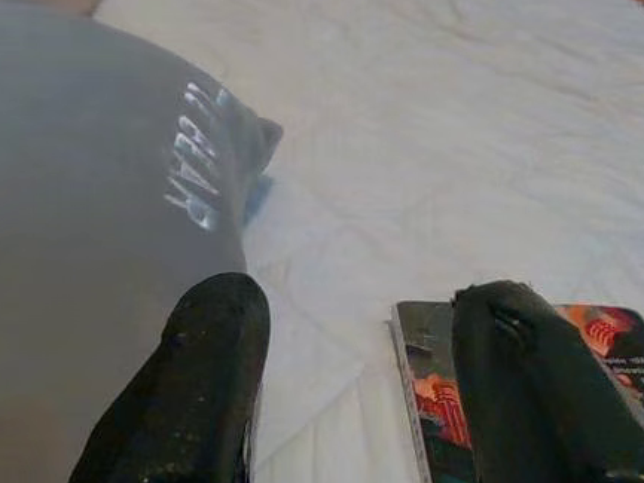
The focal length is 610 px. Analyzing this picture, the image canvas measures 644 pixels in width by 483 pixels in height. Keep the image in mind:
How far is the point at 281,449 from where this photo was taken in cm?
26.4

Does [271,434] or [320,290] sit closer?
[271,434]

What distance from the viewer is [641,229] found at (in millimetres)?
439

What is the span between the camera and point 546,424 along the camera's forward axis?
6.7 cm

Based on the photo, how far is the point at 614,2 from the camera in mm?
835

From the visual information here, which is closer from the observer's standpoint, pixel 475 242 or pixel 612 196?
pixel 475 242

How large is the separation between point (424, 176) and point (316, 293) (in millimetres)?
160

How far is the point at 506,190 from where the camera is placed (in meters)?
0.459

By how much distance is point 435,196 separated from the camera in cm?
44.0

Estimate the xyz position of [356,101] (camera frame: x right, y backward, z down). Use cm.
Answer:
(3.0, -54.3, -12.3)

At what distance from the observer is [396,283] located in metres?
0.363

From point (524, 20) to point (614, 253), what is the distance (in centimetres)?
44.4

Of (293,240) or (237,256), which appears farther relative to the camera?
(293,240)

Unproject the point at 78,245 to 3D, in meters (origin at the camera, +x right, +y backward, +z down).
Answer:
(-0.068, -0.167, 0.001)

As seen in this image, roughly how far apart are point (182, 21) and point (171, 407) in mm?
640

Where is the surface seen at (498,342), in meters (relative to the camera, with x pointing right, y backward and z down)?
(0.024, -0.082, 0.014)

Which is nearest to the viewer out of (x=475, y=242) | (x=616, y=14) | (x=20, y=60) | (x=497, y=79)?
(x=20, y=60)

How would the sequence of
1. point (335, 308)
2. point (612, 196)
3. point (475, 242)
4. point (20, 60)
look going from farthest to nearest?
point (612, 196) > point (475, 242) > point (335, 308) > point (20, 60)

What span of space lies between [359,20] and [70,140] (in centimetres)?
55.5

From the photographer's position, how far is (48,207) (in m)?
0.170

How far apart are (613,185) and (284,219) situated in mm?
270

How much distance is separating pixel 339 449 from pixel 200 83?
0.192m

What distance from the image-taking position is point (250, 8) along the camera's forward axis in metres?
0.688
